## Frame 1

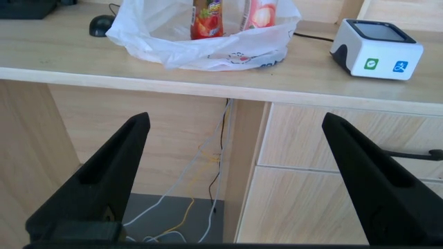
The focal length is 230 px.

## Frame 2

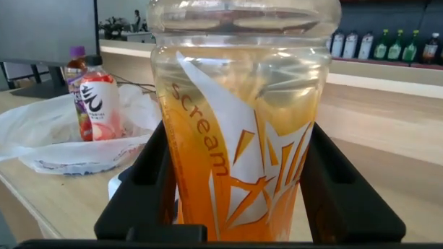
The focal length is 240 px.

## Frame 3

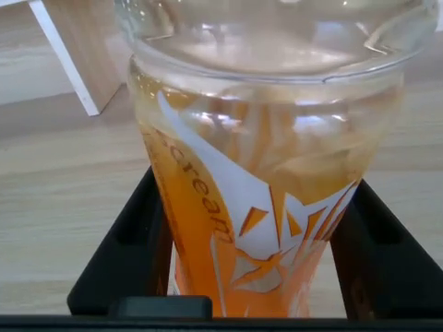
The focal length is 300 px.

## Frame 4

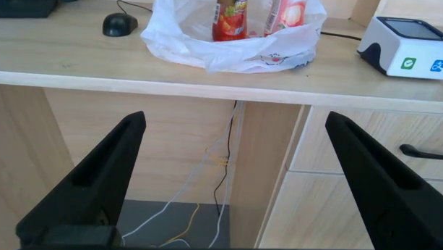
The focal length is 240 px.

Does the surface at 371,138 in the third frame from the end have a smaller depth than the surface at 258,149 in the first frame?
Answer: nope
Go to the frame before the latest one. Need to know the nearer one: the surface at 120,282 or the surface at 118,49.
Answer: the surface at 120,282
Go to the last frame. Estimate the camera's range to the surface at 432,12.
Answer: 26.3 in
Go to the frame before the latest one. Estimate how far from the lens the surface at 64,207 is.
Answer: 12.0 in
